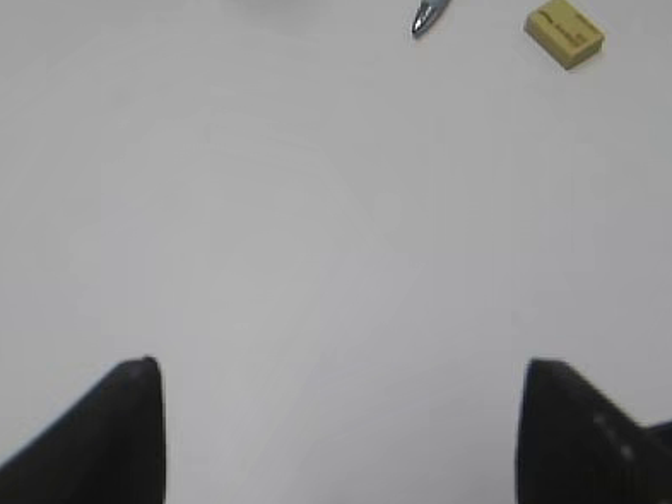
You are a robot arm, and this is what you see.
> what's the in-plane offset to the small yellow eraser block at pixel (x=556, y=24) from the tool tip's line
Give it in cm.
Right by 10.8 cm / up by 0.7 cm.
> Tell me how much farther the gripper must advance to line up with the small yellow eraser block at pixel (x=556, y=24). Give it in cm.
About 30.7 cm.
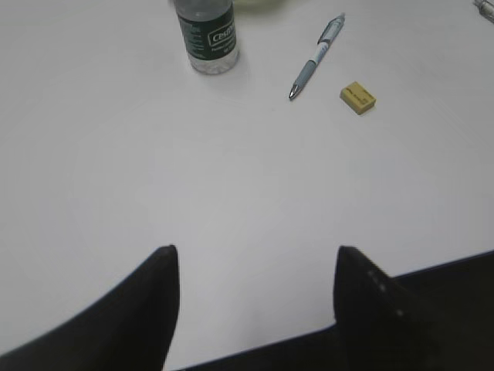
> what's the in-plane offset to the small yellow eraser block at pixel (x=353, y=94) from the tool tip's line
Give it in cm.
Right by 10.8 cm / up by 0.7 cm.
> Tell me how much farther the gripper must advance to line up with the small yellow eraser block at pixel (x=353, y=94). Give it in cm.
About 30.7 cm.
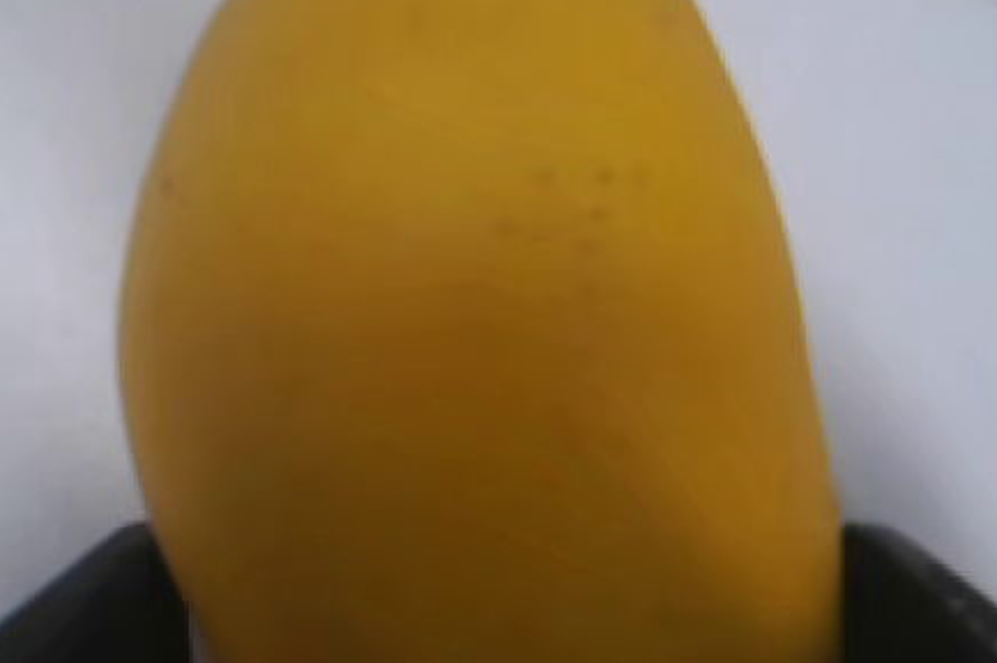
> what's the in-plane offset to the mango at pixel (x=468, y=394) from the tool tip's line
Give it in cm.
Left by 0.3 cm / up by 3.7 cm.
